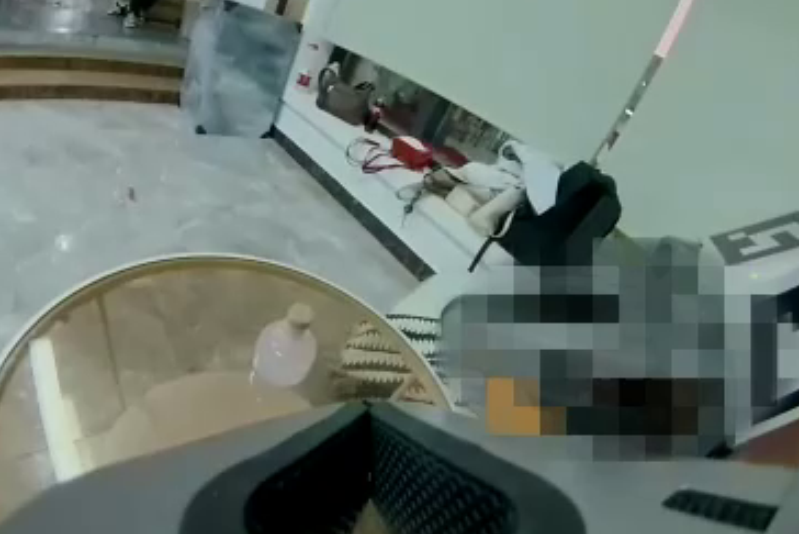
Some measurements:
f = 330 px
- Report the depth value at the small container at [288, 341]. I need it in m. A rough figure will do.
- 0.38 m
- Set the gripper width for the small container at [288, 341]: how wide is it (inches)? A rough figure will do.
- 3 in
